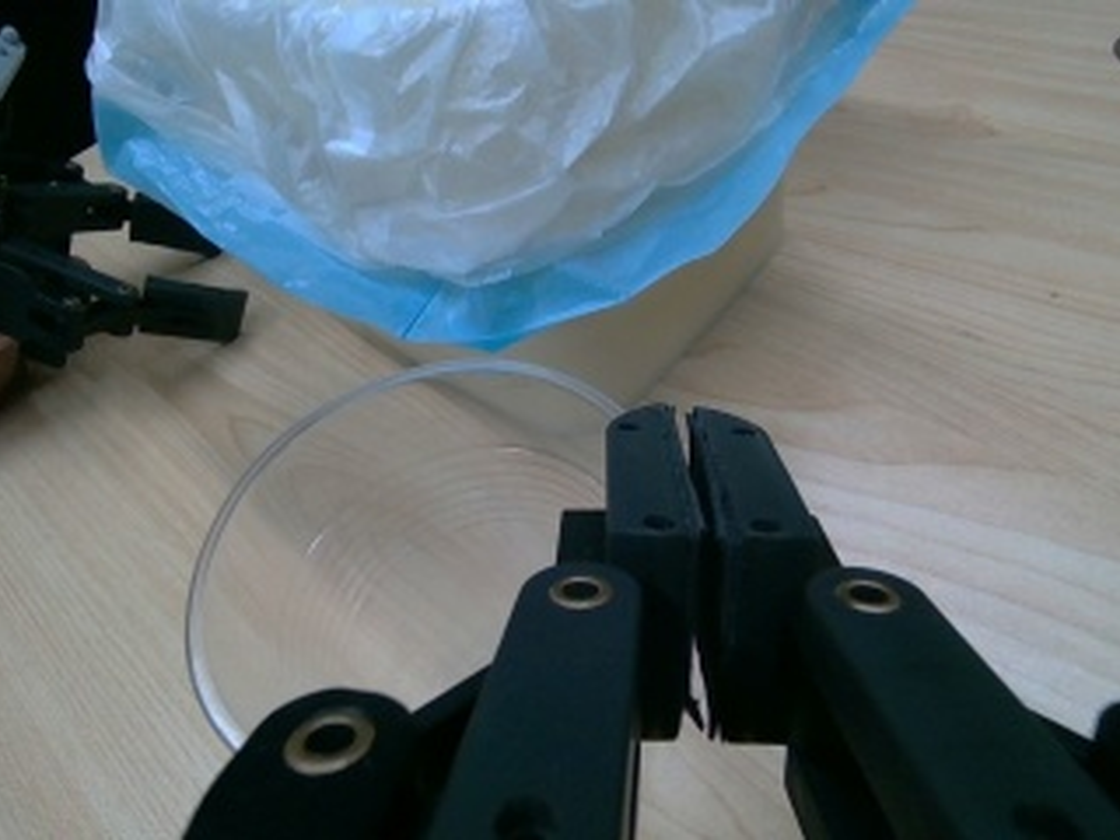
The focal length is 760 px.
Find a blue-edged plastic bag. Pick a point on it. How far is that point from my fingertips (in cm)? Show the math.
Where the fingertips would meet: pixel (674, 478), depth ≈ 11.2 cm
Blue-edged plastic bag: pixel (463, 162), depth ≈ 15.3 cm
Forward = object depth − fingertip depth = 15.3 − 11.2 = 4.1 cm
Right of the fingertips ≈ -3.9 cm
Down from the fingertips ≈ -6.1 cm
Distance = √(forward² + right² + down²) = √(4.1² + (-3.9)² + (-6.1)²) = 8.3 cm
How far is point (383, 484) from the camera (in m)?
0.268
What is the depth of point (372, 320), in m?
0.186
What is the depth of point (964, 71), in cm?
35.6
